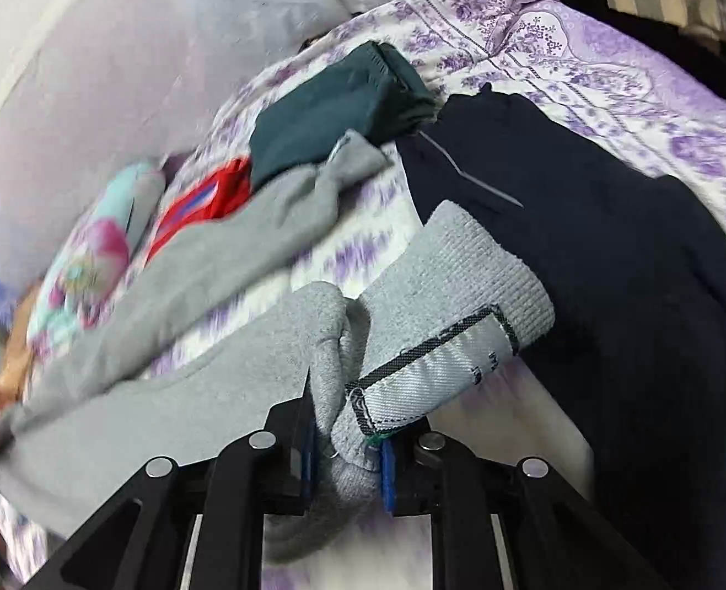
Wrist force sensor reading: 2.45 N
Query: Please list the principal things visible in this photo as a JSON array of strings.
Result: ["black gripper", "grey garment", "dark navy fabric", "folded dark green fabric", "red and blue fabric", "light teal and pink patterned item", "white and purple floral sheet"]
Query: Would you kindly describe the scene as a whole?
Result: A black two-jaw gripper is in the foreground with grey fabric between its jaws, above a surface covered by a white and purple floral sheet. Dark navy fabric lies to the right, and a folded dark green item and a red and blue item lie farther back. A pale surface rises at the upper left, near a light teal item with pink patterning.
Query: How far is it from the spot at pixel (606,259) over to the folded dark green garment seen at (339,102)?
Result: approximately 0.362 meters
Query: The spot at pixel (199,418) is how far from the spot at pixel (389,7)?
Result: approximately 0.670 meters
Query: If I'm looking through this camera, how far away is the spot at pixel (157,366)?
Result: approximately 0.320 meters
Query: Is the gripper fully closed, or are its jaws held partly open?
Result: Partly open, around grey fabric.
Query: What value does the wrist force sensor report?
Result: 2.45 N
